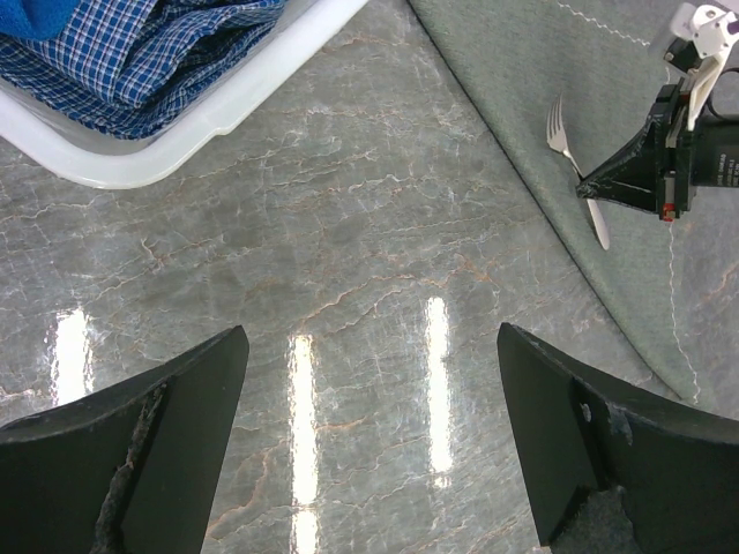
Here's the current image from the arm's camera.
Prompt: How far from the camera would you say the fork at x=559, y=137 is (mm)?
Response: 468mm

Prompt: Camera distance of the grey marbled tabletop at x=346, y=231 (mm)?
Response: 355mm

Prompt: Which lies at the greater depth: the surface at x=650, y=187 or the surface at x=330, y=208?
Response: the surface at x=650, y=187

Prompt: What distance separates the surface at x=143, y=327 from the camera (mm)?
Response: 285mm

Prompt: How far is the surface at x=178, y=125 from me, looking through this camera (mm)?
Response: 203mm

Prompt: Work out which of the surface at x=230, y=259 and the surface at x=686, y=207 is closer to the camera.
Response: the surface at x=230, y=259

